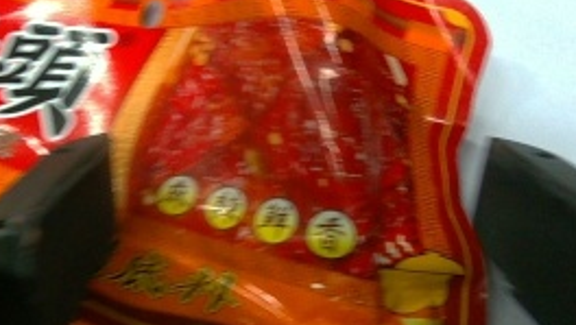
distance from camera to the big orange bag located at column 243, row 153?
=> 10.5cm.
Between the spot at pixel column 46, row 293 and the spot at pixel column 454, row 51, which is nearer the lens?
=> The spot at pixel column 46, row 293.
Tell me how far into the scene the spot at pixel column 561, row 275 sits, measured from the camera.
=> 8.4cm.
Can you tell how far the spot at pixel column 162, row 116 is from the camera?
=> 10.8cm.
